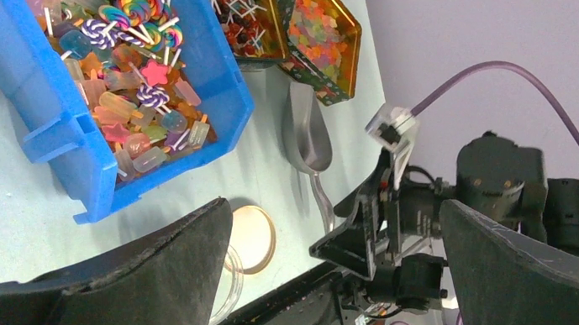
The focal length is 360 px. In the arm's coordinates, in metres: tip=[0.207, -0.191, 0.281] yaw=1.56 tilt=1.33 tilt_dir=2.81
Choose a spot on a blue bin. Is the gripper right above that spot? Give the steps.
Blue bin: pixel (65, 142)
Where the gripper would land: (77, 240)
Offset right in the image ≈ -0.045 m
Offset up in the image ≈ 0.059 m
Image right, in the arm's axes = (cos(yaw), sin(yaw)) = (cos(1.56), sin(1.56)) = (0.011, 1.000)
Image up, in the arm's axes = (-sin(yaw), cos(yaw)) = (-1.000, 0.011)
Move = offset right × image right + offset up × image up = -0.045 × (0.011, 1.000) + 0.059 × (-1.000, 0.011) = (-0.059, -0.044) m
Target = tip + move = (0.207, -0.191) + (-0.059, -0.044) = (0.148, -0.235) m
Length of the move = √((-0.059)² + (-0.044)²) = 0.074 m
Lined up (within 0.02 m)? 0.074 ≥ 0.02, so no
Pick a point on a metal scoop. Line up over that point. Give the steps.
Metal scoop: pixel (305, 133)
Where the gripper would land: (77, 240)
Offset right in the image ≈ 0.270 m
Offset up in the image ≈ 0.178 m
Image right, in the arm's axes = (cos(yaw), sin(yaw)) = (cos(1.56), sin(1.56)) = (0.011, 1.000)
Image up, in the arm's axes = (-sin(yaw), cos(yaw)) = (-1.000, 0.011)
Move = offset right × image right + offset up × image up = 0.270 × (0.011, 1.000) + 0.178 × (-1.000, 0.011) = (-0.175, 0.272) m
Target = tip + move = (0.207, -0.191) + (-0.175, 0.272) = (0.032, 0.081) m
Length of the move = √((-0.175)² + 0.272²) = 0.323 m
Already lined up (within 0.02 m)? 0.323 ≥ 0.02, so no
